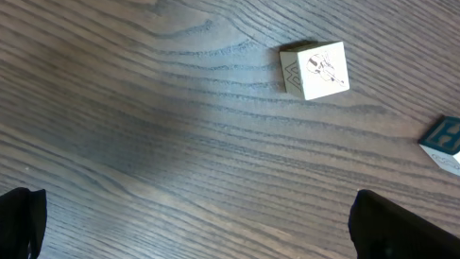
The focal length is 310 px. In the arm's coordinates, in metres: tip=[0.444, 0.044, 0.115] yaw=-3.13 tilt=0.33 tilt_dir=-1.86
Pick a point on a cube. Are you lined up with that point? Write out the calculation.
Cube: pixel (452, 143)
Spot straight below the gripper: (167, 122)
Gap right in the picture ≈ 0.203 m
Gap up in the picture ≈ -0.013 m
Picture right, in the arm's axes = (cos(yaw), sin(yaw)) = (cos(-3.13), sin(-3.13)) = (-1.000, -0.012)
Picture up, in the arm's axes = (-sin(yaw), cos(yaw)) = (0.012, -1.000)
Move = gap right × picture right + gap up × picture up = 0.203 × (-1.000, -0.012) + (-0.013) × (0.012, -1.000) = (-0.203, 0.011) m
Goal = tip + move = (0.444, 0.044) + (-0.203, 0.011) = (0.241, 0.055) m
Length of the move = √((-0.203)² + 0.011²) = 0.203 m
Lined up (within 0.02 m)? 0.203 ≥ 0.02, so no
